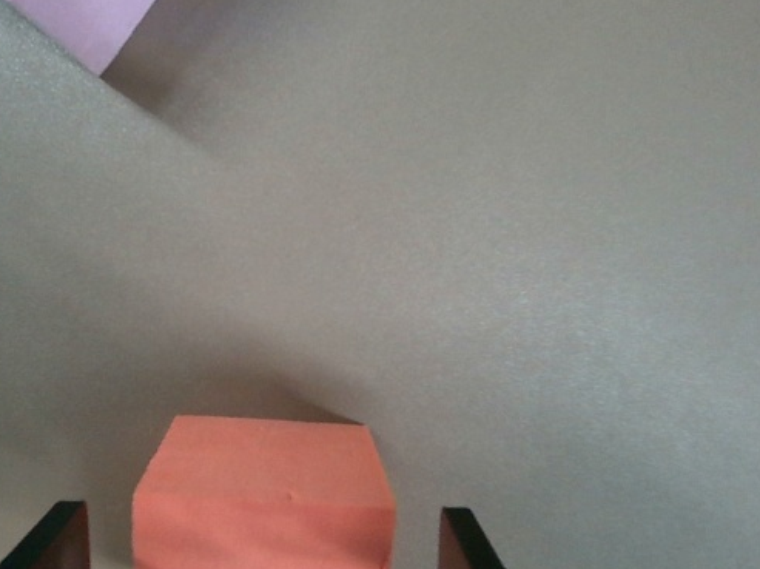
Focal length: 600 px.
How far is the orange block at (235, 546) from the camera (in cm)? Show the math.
True size: about 5.9 cm
Edges: (133, 544), (392, 551)
Size in pixels = sqrt((392 - 133)^2 + (551 - 544)^2) = 259 px
Depth = focal length * true size / size in pixels = 600 * 5.9 / 259 = 13.7 cm
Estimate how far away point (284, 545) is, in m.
0.136
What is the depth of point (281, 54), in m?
0.178
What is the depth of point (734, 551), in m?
0.206
